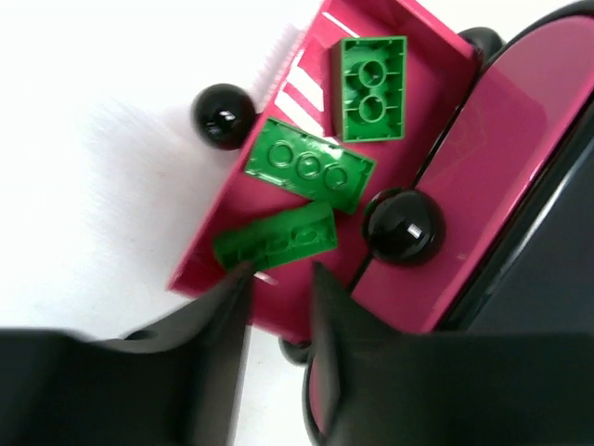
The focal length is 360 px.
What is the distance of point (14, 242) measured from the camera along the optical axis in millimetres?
242

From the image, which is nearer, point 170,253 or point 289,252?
point 289,252

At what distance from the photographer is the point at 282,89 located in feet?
0.59

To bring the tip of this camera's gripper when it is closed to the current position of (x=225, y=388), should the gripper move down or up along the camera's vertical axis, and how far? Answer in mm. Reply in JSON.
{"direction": "down", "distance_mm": 22}

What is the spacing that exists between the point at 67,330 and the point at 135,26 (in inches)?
8.66

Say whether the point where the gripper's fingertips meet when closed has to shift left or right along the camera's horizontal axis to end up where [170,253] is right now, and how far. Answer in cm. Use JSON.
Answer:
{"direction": "left", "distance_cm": 8.9}

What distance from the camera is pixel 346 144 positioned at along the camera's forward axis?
0.629ft

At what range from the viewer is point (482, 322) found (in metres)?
0.12

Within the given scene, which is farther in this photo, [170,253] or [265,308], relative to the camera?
[170,253]

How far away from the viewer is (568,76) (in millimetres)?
112

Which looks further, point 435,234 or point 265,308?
point 265,308

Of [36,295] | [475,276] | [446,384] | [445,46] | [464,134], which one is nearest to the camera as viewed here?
[446,384]

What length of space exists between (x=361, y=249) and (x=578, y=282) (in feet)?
0.35

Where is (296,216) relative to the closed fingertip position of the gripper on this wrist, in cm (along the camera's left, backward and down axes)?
(-0.6, -3.9, -2.3)

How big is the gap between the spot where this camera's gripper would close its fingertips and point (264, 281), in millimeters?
62

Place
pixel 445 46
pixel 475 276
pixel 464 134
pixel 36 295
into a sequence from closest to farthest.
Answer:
pixel 475 276 < pixel 464 134 < pixel 445 46 < pixel 36 295

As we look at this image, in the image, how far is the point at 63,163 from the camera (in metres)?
0.23

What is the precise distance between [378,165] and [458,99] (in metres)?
0.05

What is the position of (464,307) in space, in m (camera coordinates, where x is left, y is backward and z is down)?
(-0.053, -0.116, 0.025)

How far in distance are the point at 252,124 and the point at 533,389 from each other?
153 millimetres

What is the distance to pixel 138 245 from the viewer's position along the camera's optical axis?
0.26m

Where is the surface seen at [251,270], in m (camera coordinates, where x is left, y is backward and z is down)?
(0.017, -0.136, 0.016)

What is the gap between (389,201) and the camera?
129mm

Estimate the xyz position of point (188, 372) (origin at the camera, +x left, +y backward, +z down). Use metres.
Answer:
(0.017, -0.058, 0.023)

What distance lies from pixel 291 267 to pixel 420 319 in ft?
0.33

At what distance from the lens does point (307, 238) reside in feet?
0.62

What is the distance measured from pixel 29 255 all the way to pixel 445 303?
267 millimetres
